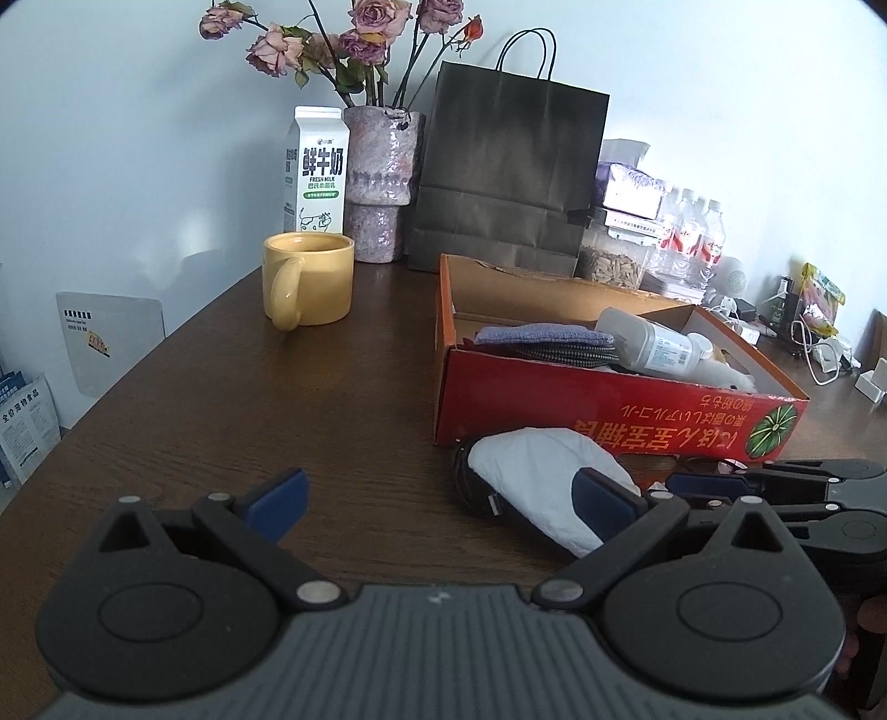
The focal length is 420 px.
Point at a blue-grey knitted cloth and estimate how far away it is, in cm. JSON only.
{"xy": [534, 333], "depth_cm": 28.5}
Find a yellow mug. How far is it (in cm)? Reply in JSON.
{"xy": [306, 268], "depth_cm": 36.1}
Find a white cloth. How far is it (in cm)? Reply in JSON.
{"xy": [531, 466], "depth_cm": 22.0}
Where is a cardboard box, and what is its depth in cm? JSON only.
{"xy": [488, 393], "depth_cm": 24.4}
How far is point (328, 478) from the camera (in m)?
0.230
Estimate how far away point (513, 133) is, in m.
0.524
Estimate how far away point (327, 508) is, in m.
0.209
